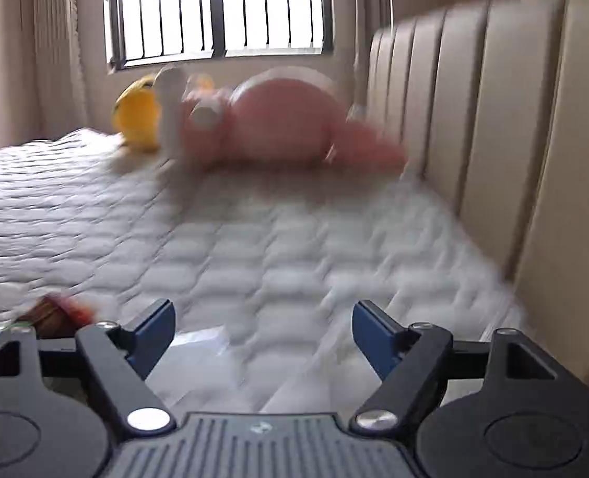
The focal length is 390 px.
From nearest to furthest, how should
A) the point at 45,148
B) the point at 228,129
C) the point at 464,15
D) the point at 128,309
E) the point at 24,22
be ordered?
the point at 128,309, the point at 464,15, the point at 228,129, the point at 45,148, the point at 24,22

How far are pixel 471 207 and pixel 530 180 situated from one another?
0.471 ft

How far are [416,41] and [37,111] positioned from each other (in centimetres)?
229.6

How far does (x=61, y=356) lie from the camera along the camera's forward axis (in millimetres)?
76

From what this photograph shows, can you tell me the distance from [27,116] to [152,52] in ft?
2.94

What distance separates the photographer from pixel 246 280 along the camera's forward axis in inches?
15.64

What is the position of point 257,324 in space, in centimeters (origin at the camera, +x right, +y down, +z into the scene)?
(-3.1, 7.5, 33.4)

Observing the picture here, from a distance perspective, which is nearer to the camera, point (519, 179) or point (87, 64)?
point (519, 179)

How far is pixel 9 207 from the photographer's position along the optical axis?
60.8 cm

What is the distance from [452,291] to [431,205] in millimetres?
241

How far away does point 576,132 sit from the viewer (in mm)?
260

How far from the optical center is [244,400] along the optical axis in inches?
10.04

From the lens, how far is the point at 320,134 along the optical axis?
74.0 cm

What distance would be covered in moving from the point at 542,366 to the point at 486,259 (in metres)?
0.39

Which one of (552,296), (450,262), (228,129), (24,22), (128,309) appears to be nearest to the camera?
(552,296)

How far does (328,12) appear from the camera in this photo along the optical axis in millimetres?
1883

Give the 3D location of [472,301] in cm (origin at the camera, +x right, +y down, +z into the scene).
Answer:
(17.2, 6.2, 34.3)

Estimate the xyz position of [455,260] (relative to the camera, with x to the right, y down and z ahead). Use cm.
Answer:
(18.2, 2.6, 41.4)

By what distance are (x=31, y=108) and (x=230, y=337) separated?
243.0 centimetres

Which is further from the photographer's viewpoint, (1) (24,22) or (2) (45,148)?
(1) (24,22)

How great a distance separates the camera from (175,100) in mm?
739

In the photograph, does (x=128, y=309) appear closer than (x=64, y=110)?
Yes

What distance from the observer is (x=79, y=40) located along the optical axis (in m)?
1.87
